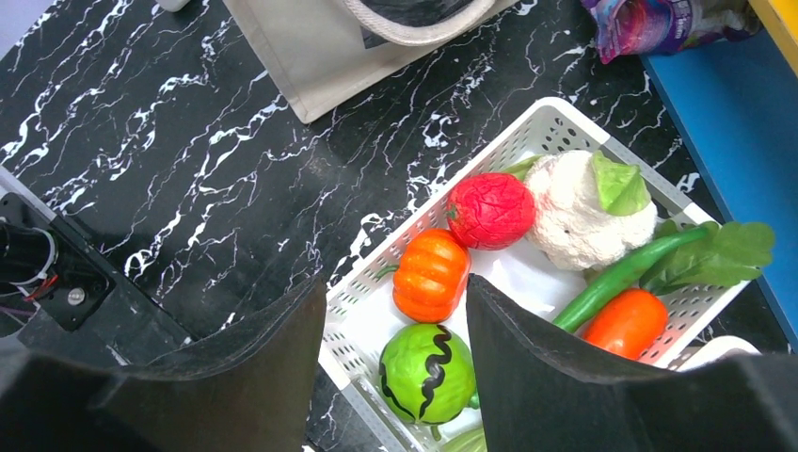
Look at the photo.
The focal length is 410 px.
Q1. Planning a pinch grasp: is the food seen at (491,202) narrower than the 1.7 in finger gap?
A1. no

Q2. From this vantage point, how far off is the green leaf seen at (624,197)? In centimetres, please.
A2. 26.9 cm

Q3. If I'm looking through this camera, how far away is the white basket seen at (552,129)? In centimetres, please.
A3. 37.2 cm

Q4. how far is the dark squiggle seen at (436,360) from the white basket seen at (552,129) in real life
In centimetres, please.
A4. 23.0 cm

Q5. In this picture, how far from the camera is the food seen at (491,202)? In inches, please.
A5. 12.3 in

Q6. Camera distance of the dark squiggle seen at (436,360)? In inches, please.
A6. 12.2 in

